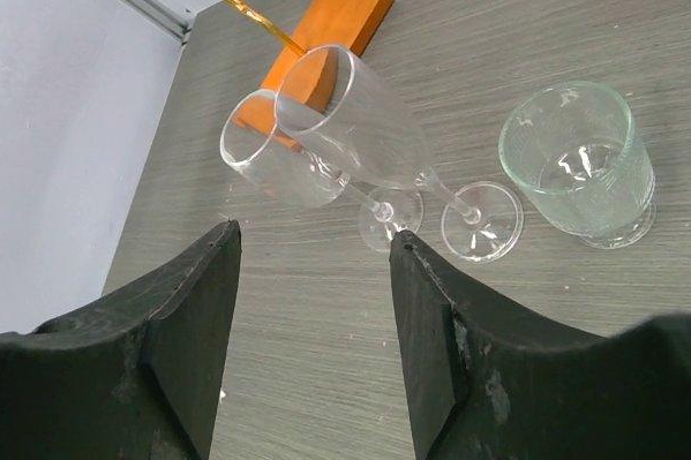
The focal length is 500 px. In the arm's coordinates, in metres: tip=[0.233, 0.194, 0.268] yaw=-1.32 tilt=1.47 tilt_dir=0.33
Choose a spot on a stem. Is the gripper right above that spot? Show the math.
Stem: at (382, 209)
Where the gripper would land: (576, 374)
Gap right in the picture ≈ -0.131 m
Gap up in the picture ≈ 0.164 m
Picture right, in the arm's axes = (cos(yaw), sin(yaw)) = (cos(-1.32), sin(-1.32)) = (0.248, -0.969)
Picture up, in the arm's axes = (-sin(yaw), cos(yaw)) = (0.969, 0.248)
Move = gap right * picture right + gap up * picture up = -0.131 * (0.248, -0.969) + 0.164 * (0.969, 0.248) = (0.126, 0.168) m
Target = tip + move = (0.233, 0.194) + (0.126, 0.168) = (0.359, 0.362) m
Distance to move = sqrt(0.126^2 + 0.168^2) = 0.210 m
Lined up (within 0.02 m)? 0.210 >= 0.02, so no
